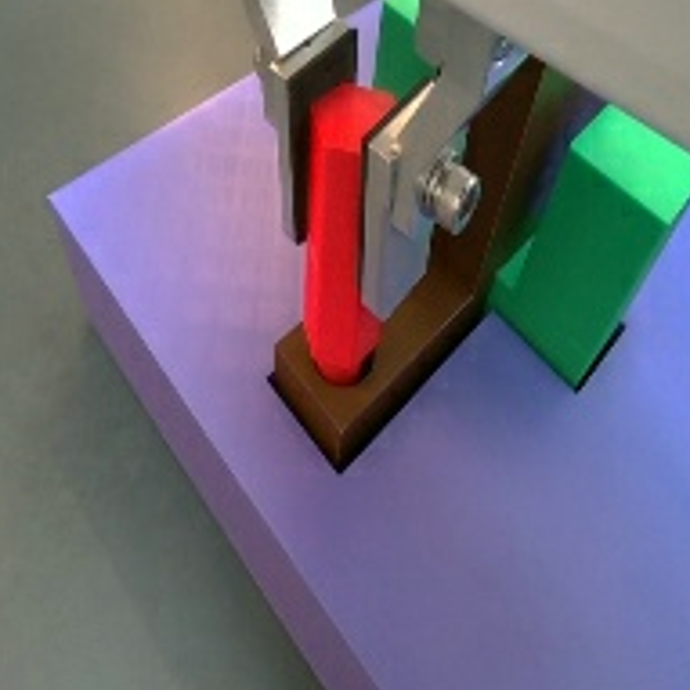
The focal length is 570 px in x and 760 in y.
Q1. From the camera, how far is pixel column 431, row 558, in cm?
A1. 16 cm

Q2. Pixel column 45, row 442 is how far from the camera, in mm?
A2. 215 mm

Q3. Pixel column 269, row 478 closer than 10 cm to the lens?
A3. no

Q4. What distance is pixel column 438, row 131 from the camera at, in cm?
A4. 11 cm

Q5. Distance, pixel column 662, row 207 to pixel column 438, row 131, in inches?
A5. 3 in

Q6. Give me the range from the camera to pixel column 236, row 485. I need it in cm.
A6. 16 cm

